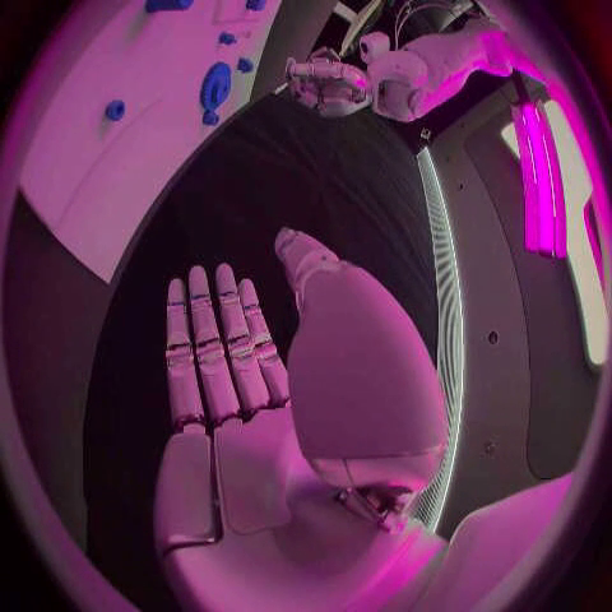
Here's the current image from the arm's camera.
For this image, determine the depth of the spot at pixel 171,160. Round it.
0.17 m

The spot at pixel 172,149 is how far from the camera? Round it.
0.16 m

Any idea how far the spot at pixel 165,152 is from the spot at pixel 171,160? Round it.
0.02 m

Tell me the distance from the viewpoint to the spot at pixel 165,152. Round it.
0.15 m

